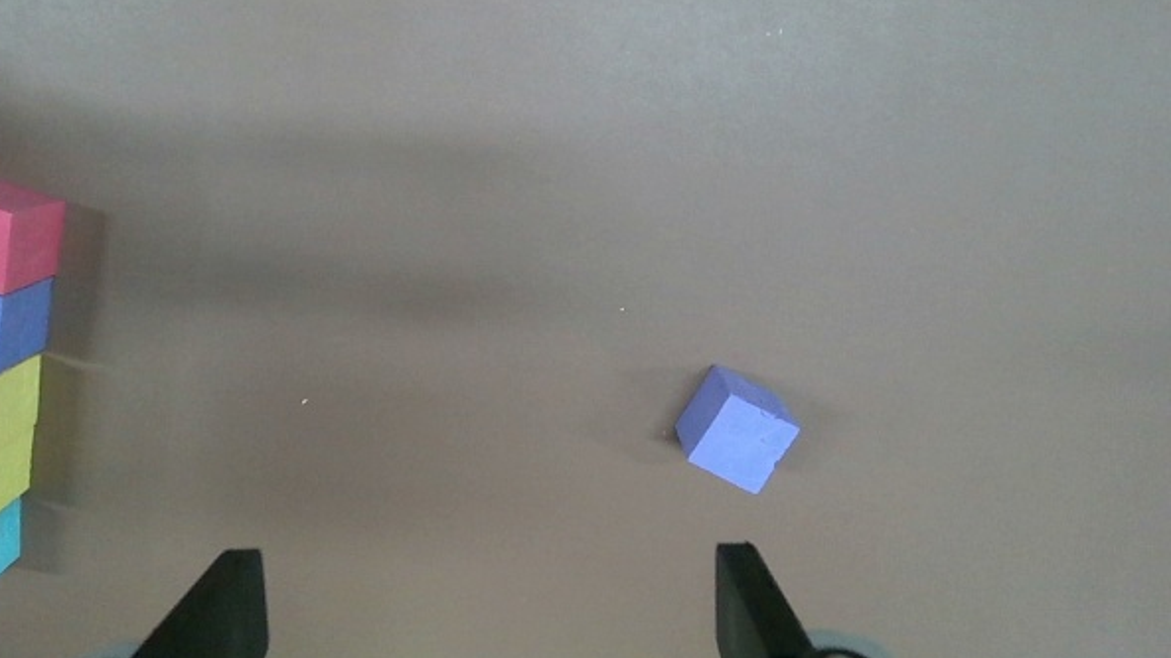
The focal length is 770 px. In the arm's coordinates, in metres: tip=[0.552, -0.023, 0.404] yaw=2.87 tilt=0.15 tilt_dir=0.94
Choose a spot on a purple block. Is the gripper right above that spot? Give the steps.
Purple block: at (739, 429)
Spot straight below the gripper: (551, 218)
Gap right in the image ~ 0.133 m
Gap up in the image ~ -0.142 m
Image right, in the arm's axes = (cos(yaw), sin(yaw)) = (cos(2.87), sin(2.87)) = (-0.963, 0.268)
Image up, in the arm's axes = (-sin(yaw), cos(yaw)) = (-0.268, -0.963)
Move = gap right * image right + gap up * image up = 0.133 * (-0.963, 0.268) + (-0.142) * (-0.268, -0.963) = (-0.090, 0.172) m
Target = tip + move = (0.552, -0.023) + (-0.090, 0.172) = (0.462, 0.149) m
Length of the move = sqrt((-0.090)**2 + 0.172**2) = 0.194 m
Lined up (within 0.02 m)? 0.194 >= 0.02, so no
